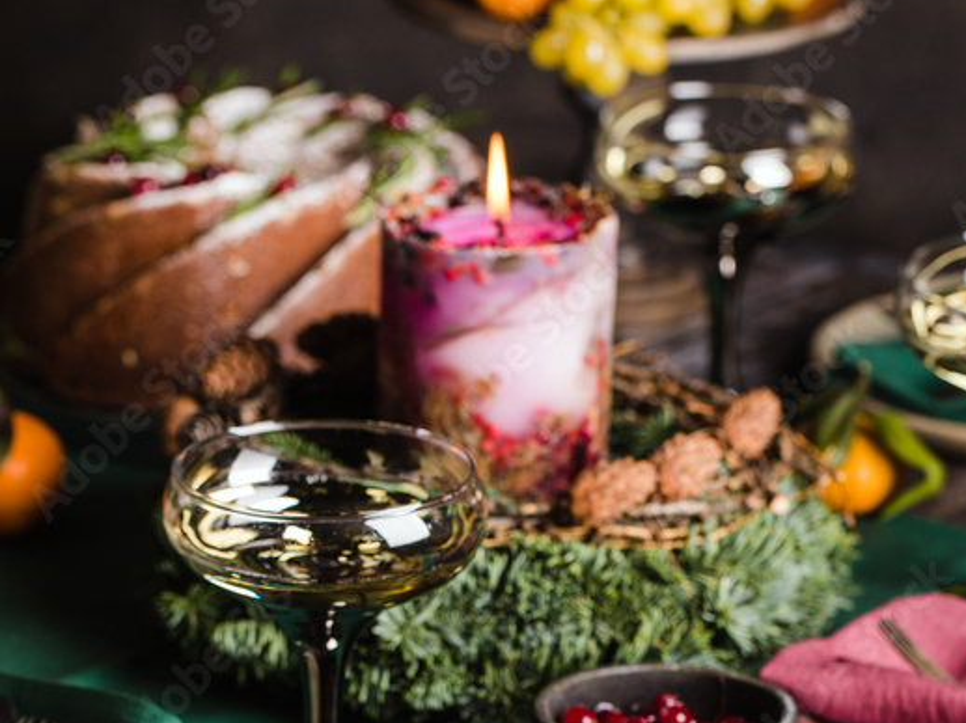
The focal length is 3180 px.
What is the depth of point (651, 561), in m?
1.420
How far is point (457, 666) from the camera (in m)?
1.411
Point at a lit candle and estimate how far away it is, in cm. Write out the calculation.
Pixel: (502, 325)
Edges: (495, 135), (528, 496)
Span in the image = √((528 − 495)² + (496 − 135)²) = 363 px
Real span ≈ 16.3 cm
Depth = focal length × real span / span in the image = 3180 × 16.3 / 363 = 142.8 cm
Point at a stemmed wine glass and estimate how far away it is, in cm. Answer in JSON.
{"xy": [321, 554], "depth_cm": 123.2}
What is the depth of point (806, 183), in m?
1.790
